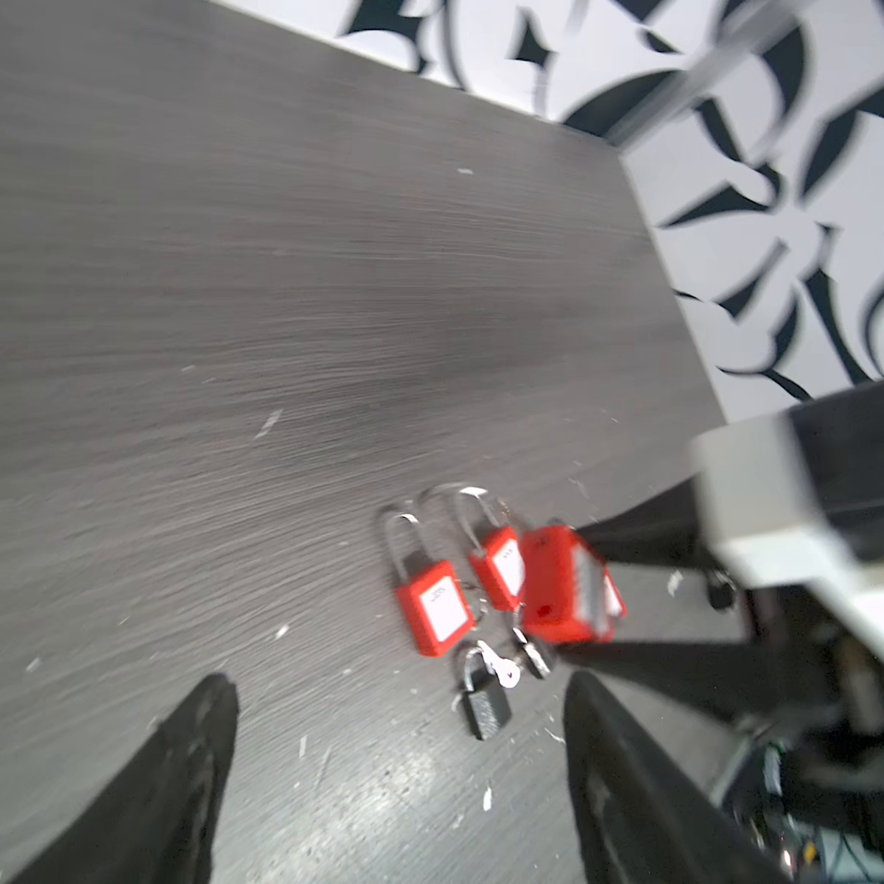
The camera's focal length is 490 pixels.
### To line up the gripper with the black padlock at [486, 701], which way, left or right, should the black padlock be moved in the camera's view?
left

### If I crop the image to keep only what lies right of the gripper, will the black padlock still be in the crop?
yes

